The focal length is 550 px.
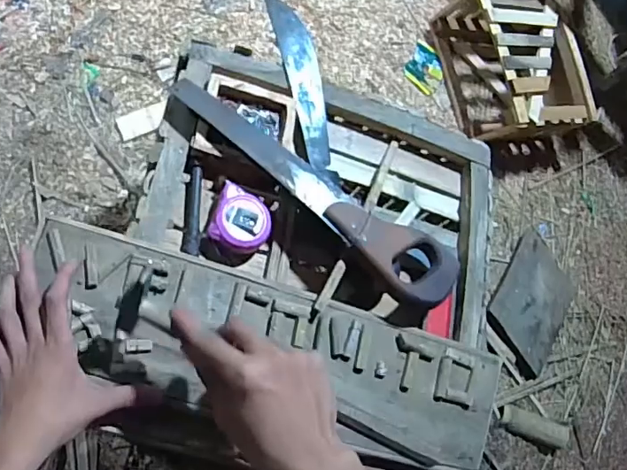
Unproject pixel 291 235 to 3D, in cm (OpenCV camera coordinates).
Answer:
(-2.3, 0.1, 56.8)

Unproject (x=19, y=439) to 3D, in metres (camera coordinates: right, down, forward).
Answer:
(-0.203, 0.151, 0.332)

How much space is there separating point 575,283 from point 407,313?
89.1cm

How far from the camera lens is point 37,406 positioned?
0.36 metres

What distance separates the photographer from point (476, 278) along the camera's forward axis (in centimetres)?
61.6

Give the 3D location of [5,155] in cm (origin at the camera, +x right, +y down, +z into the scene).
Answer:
(-51.6, -14.2, 81.6)

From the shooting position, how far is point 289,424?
353 mm

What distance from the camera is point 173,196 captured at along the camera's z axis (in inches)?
20.28

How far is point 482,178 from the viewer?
25.89 inches

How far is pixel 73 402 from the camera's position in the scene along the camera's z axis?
0.38 m

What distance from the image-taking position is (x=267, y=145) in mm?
548

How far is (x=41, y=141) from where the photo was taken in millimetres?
842

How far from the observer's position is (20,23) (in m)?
0.87
